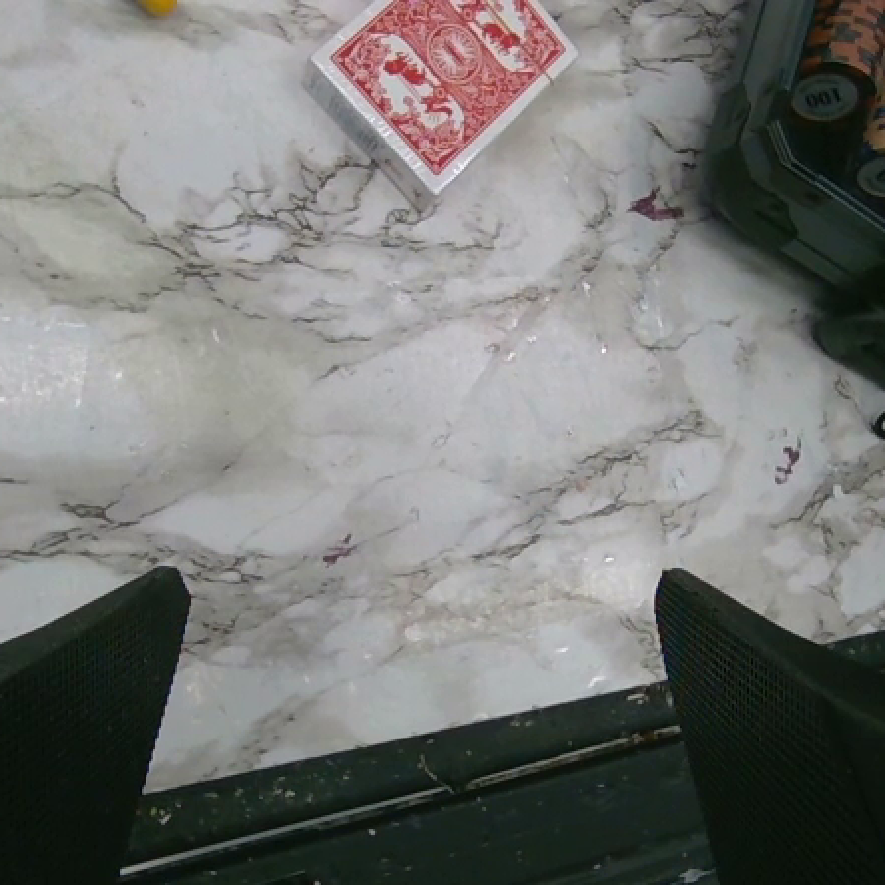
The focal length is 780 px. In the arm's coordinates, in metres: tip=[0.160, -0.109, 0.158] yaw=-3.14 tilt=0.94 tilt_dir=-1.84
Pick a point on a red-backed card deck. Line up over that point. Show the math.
Red-backed card deck: pixel (423, 78)
Where the gripper would land: (297, 547)
Error right in the image ≈ 0.041 m
Error up in the image ≈ 0.173 m
Image right, in the arm's axes = (cos(yaw), sin(yaw)) = (cos(-3.14), sin(-3.14)) = (-1.000, -0.002)
Image up, in the arm's axes = (-sin(yaw), cos(yaw)) = (0.002, -1.000)
Move = error right × image right + error up × image up = 0.041 × (-1.000, -0.002) + 0.173 × (0.002, -1.000) = (-0.041, -0.173) m
Goal = tip + move = (0.160, -0.109) + (-0.041, -0.173) = (0.119, -0.282) m
Distance to move = √((-0.041)² + (-0.173)²) = 0.178 m
Already lined up (within 0.02 m)? 0.178 ≥ 0.02, so no
